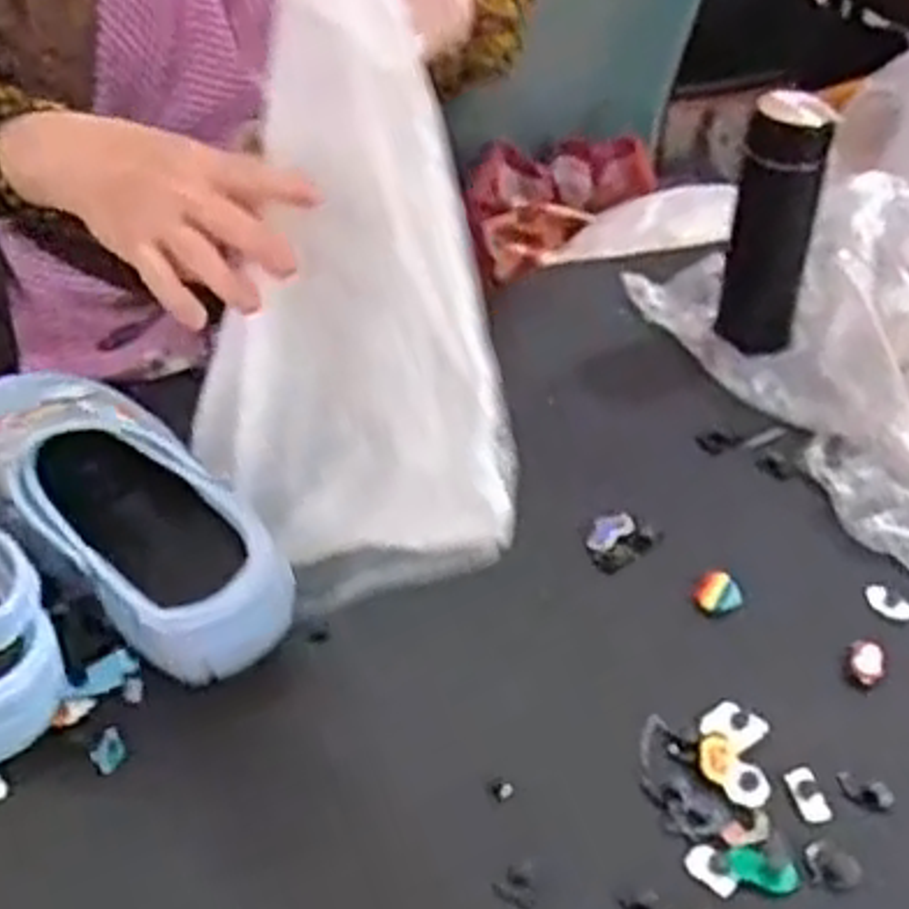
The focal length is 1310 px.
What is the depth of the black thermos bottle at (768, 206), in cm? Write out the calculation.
Edge pixels: (801, 91), (744, 355)
True span ≈ 20.7 cm
Span in the image = sqrt((801 - 744)^2 + (355 - 91)^2) = 270 px
Depth = focal length * true span / span in the image = 1310 * 20.7 / 270 = 100.4 cm
